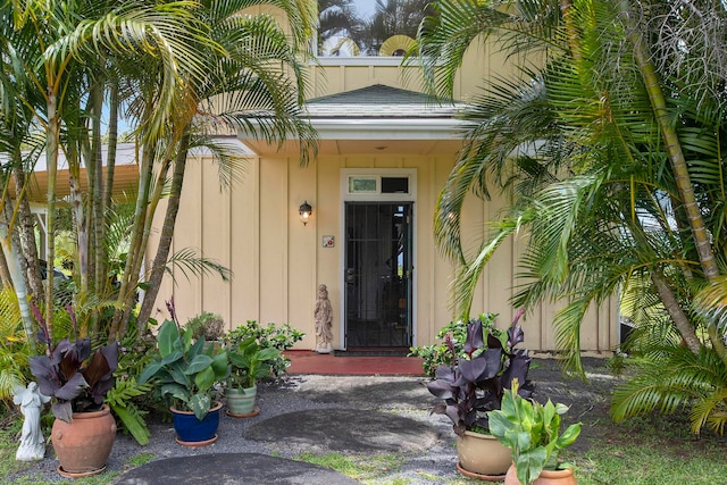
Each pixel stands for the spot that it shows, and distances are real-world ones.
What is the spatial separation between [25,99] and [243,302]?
4.52 meters

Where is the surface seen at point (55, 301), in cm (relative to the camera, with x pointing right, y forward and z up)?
(-294, 492, -56)

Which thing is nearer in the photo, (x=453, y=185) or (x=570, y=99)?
(x=570, y=99)

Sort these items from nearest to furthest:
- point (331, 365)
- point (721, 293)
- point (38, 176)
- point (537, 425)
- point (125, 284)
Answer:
point (537, 425) < point (721, 293) < point (125, 284) < point (331, 365) < point (38, 176)

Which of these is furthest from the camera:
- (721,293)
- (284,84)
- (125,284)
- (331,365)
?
(331,365)

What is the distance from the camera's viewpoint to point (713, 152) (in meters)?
3.90

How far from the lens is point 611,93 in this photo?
148 inches

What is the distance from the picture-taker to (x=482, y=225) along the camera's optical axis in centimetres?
788

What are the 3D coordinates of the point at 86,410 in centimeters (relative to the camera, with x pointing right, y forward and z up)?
(-207, 386, -126)

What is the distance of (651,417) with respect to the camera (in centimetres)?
496

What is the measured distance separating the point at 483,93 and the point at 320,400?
5.08 meters

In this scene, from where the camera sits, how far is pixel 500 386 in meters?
3.67

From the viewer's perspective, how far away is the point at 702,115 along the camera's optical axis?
149 inches

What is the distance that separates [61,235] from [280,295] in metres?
8.13

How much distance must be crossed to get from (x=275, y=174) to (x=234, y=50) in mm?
3214

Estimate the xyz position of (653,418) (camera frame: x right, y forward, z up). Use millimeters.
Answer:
(2766, 4926, -1678)

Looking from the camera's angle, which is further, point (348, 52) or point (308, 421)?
point (348, 52)

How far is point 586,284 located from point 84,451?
13.5ft

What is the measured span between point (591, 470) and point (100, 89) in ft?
16.4

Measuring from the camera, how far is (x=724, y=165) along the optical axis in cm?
404

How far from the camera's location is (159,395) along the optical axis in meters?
4.36

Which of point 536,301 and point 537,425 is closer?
point 537,425

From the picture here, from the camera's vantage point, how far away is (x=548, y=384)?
616 centimetres
